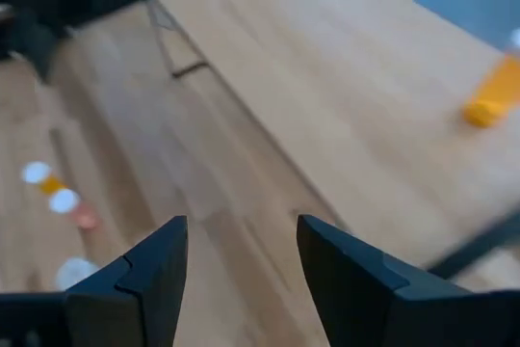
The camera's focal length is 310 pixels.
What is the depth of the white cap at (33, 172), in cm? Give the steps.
True size ≈ 3.1 cm
Opposite edges: (22, 172), (50, 172)
Size in pixels = 50 - 22 = 28 px
Depth = focal length × true size / size in pixels = 310 × 3.1 / 28 = 34.3 cm
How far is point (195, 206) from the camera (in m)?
0.370
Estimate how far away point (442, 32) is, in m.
0.266
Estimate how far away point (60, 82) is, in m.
0.511
